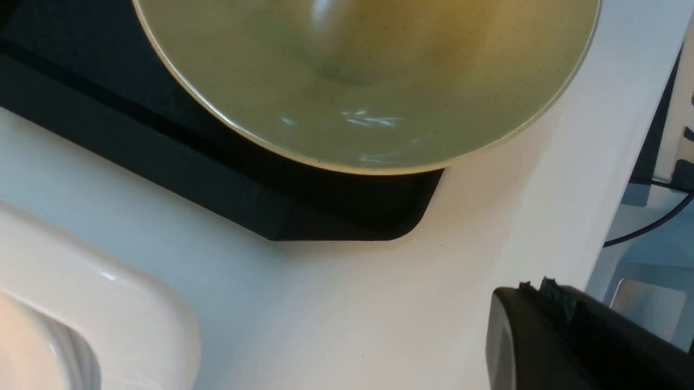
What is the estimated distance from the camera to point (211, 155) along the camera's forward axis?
259 millimetres

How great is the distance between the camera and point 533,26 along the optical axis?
25.4cm

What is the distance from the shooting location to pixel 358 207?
11.01 inches

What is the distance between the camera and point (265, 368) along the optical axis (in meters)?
0.269

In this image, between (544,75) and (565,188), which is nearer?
(544,75)

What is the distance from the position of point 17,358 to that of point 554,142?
0.301 meters

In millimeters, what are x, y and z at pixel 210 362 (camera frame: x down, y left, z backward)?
(87, 75, -266)

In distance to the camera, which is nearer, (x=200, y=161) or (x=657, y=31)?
(x=200, y=161)

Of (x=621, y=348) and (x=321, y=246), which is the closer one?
(x=621, y=348)

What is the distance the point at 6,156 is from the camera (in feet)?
0.885

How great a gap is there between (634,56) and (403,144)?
0.621 feet

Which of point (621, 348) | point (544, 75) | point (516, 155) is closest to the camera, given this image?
point (621, 348)

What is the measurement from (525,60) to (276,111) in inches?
5.03

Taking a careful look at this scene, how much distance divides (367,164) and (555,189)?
146 millimetres

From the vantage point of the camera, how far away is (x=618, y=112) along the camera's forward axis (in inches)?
12.36

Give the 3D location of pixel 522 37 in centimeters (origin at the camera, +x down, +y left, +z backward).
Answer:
(-8.5, -9.0, -25.6)

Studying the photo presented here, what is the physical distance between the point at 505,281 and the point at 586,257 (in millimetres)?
54

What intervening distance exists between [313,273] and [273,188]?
0.056 meters

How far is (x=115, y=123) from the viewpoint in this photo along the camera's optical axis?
0.821 ft

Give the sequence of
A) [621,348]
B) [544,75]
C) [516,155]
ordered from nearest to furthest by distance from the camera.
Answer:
[621,348], [544,75], [516,155]

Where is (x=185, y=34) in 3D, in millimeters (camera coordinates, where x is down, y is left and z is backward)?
(-76, 75, -224)

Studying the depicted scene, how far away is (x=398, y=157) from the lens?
9.10 inches

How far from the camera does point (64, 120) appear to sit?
24.9 cm
